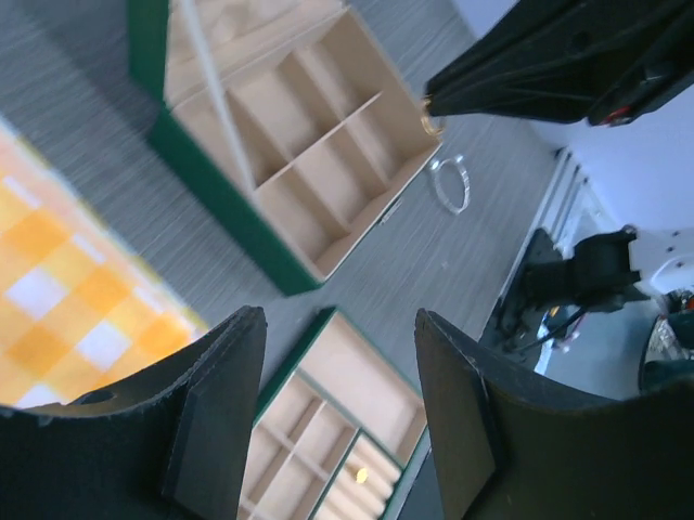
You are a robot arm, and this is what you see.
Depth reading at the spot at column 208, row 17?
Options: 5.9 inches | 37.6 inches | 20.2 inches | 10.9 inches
10.9 inches
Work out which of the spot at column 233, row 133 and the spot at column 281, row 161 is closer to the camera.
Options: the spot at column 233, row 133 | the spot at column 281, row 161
the spot at column 233, row 133
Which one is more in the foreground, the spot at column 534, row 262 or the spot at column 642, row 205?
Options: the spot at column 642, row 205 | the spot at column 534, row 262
the spot at column 534, row 262
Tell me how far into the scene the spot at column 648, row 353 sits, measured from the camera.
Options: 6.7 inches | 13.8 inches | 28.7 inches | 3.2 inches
28.7 inches
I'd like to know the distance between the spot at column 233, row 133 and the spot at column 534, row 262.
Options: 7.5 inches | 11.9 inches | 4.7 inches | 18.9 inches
18.9 inches
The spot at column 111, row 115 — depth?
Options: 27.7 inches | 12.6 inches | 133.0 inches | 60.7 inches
12.6 inches
